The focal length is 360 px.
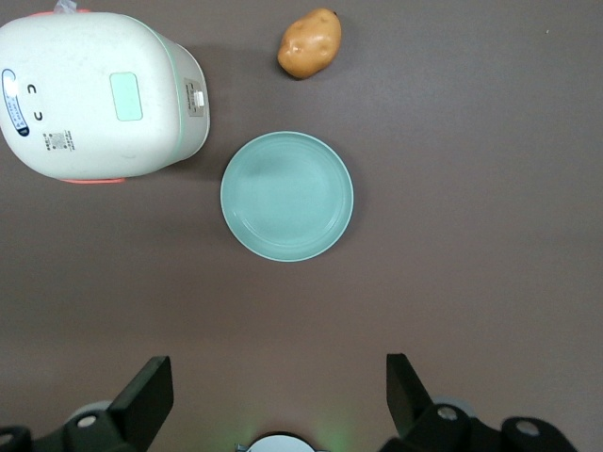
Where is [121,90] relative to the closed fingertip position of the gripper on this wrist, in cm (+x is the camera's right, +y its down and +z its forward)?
(-17.1, -18.6, 19.6)

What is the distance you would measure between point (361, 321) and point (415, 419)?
20.94 inches

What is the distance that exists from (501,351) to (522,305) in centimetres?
9.2

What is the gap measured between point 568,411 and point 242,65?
81.8 centimetres

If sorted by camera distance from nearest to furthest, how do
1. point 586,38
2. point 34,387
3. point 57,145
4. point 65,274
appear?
point 57,145, point 586,38, point 65,274, point 34,387

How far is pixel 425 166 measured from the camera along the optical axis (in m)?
0.541

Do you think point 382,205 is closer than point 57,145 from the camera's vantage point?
No

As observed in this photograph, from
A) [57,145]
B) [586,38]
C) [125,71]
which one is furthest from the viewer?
[586,38]

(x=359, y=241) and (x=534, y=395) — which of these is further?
(x=534, y=395)

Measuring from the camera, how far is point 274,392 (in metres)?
0.670

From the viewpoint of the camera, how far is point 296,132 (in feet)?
1.679

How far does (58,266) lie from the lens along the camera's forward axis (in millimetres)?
614

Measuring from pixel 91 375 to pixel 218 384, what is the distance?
0.240m

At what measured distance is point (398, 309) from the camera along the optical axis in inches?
24.05

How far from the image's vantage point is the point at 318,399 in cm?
67.1

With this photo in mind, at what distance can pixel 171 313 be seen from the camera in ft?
2.066

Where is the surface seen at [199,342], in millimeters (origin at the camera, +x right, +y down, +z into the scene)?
(-190, 206, 645)

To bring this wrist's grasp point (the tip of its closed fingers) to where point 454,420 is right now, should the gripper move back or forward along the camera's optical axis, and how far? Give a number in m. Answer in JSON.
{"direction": "back", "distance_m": 0.063}

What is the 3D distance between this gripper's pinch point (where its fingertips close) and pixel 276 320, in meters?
0.485

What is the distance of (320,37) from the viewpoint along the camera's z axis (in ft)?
1.469

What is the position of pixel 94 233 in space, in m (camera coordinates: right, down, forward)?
(-0.348, 0.011, 0.594)

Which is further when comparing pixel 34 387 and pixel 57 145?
pixel 34 387

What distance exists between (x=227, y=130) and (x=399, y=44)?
272mm

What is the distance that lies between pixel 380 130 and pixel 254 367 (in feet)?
1.515

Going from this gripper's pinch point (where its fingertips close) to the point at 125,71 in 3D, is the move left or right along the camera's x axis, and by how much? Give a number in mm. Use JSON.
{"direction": "left", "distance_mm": 164}

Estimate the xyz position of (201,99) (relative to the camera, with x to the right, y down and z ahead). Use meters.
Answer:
(-0.131, -0.160, 0.453)

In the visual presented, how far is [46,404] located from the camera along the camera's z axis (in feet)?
2.299
